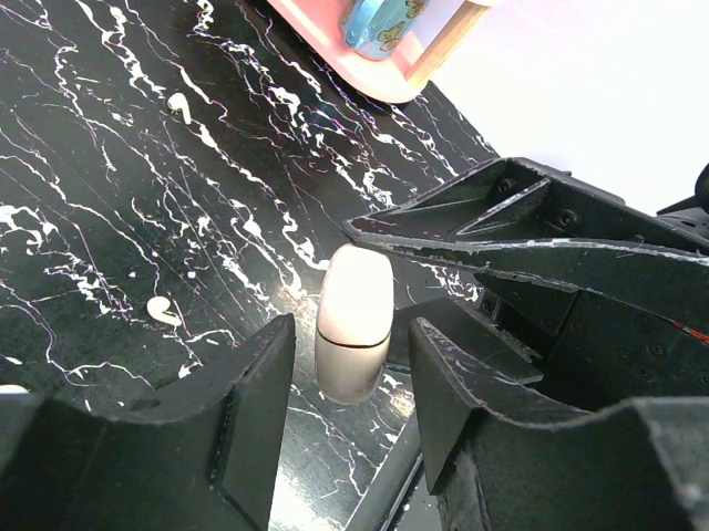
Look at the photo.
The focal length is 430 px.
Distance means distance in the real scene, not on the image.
Measured point to point, pixel column 411, row 193 and pixel column 132, row 293 are 35.8cm apart.
Comparing pixel column 531, row 121 with pixel column 27, row 268, the object at greater depth is pixel column 531, row 121.
The distance from the camera to pixel column 183, row 178 is 42.4cm.
